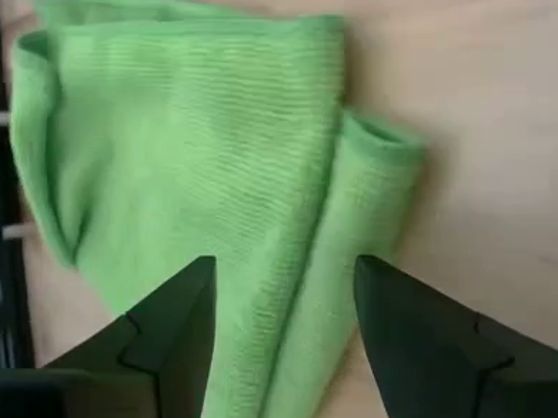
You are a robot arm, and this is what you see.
**Looking at this photo, what's the depth of the spot at <387, 363>? Reply in plain English.**
That's 9.2 cm.

**Which is nearest the camera out of the spot at <494, 203> and the spot at <90, 193>? Reply in plain English.**
Looks like the spot at <494, 203>.

**From the camera's point of view, is the spot at <220, 150> or the spot at <144, 270> farther away? Reply in plain English.**
I'd go with the spot at <144, 270>.

**distance from camera to the spot at <130, 169>? Reply in plain English.**
I'd say 19.6 cm.

